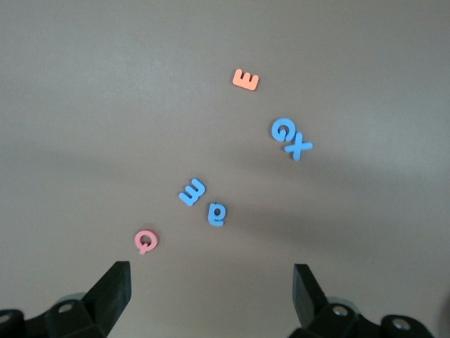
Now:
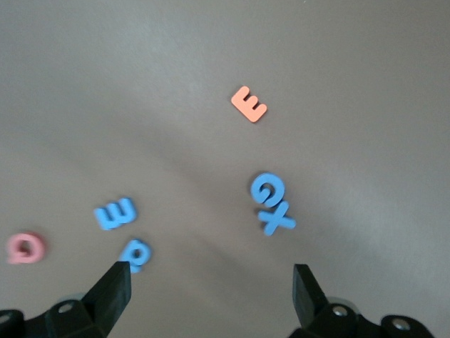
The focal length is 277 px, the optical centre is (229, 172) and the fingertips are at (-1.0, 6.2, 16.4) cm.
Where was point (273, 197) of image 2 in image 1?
[289, 133]
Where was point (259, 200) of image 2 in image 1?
[281, 139]
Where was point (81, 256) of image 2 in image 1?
[182, 230]
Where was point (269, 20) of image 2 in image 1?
[233, 18]
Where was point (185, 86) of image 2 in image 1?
[199, 87]
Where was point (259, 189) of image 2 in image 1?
[277, 132]
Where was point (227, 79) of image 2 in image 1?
[223, 70]
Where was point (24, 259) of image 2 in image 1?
[147, 248]
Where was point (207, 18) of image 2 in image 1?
[193, 37]
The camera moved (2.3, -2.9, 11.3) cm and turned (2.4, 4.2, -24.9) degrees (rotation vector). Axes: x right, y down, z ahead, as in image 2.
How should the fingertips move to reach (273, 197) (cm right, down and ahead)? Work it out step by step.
Match in image 1: (289, 133)
Lens distortion: small
Corrected for the turn = (289, 133) rotated by (-2.4, -4.2, 24.9) degrees = (277, 169)
Disparity in y = 169 - 197 = -28 px
Pixels from centre = 169 - 172 = -3 px
Depth = (focal length * move down - pixels from centre * move ahead) / disparity = (277 * (-2.9) - (-3) * 11.3) / (-28) = (-803.3 - (-33.9)) / (-28) = -769.4 / (-28) = 27.5 cm
Right of the camera = (x - centre x) * depth / focal length = (273 - 229) * 27.5 / 277 = 4.4 cm
Down from the camera = (y - centre y) * depth / focal length = (197 - 172) * 27.5 / 277 = 2.5 cm
Offset = (right, down, depth) - fingertips = (4.4, 2.5, 27.5) - (-1.0, 6.2, 16.4) = (5.4, -3.7, 11.1) cm
Between the fingers? no
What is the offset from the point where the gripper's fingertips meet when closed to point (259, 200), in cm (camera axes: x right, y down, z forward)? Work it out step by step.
Match in image 1: (281, 139)
Lens distortion: small
Corrected for the turn = (281, 139) rotated by (-2.4, -4.2, 24.9) degrees = (267, 171)
Disparity in y = 171 - 200 = -29 px
Pixels from centre = 171 - 172 = -1 px
Depth = (focal length * move down - pixels from centre * move ahead) / disparity = (277 * (-2.9) - (-1) * 11.3) / (-29) = (-803.3 - (-11.3)) / (-29) = -792 / (-29) = 27.3 cm
Right of the camera = (x - centre x) * depth / focal length = (259 - 229) * 27.3 / 277 = 3.0 cm
Down from the camera = (y - centre y) * depth / focal length = (200 - 172) * 27.3 / 277 = 2.8 cm
Offset = (right, down, depth) - fingertips = (3.0, 2.8, 27.3) - (-1.0, 6.2, 16.4) = (4.0, -3.4, 10.9) cm
Between the fingers? no
